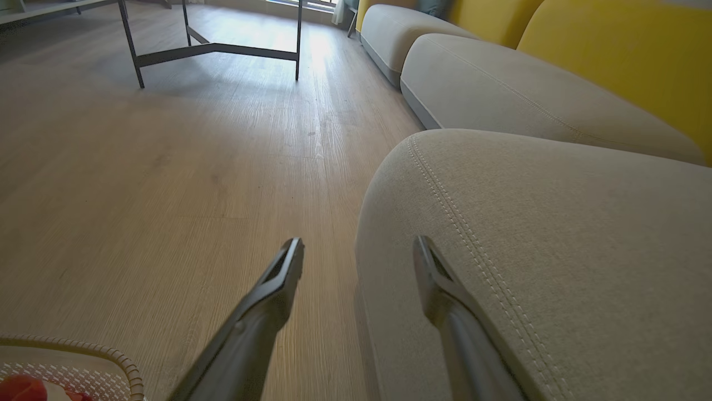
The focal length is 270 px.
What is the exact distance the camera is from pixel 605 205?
241 mm

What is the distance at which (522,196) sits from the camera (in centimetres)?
24.2

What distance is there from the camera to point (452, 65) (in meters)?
0.984

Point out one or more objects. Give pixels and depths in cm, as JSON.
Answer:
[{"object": "seat", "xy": [556, 250], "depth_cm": 19.4}]

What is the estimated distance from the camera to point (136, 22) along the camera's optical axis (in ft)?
6.071

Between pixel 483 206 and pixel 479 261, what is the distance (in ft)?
0.184

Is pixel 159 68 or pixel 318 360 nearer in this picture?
pixel 318 360

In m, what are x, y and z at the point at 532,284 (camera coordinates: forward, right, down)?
(0.177, 0.114, 0.055)

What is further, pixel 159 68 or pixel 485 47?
pixel 159 68

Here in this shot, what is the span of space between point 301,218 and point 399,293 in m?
0.448

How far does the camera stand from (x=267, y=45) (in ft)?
6.128

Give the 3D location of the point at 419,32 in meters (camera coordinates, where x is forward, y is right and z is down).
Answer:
(1.453, 0.342, -0.888)

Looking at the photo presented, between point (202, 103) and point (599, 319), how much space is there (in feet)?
4.163

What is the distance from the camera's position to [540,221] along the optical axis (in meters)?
0.217

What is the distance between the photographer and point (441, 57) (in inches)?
42.21

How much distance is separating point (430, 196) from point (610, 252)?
0.461 feet

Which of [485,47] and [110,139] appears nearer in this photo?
[110,139]

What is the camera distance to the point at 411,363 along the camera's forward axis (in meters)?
0.244
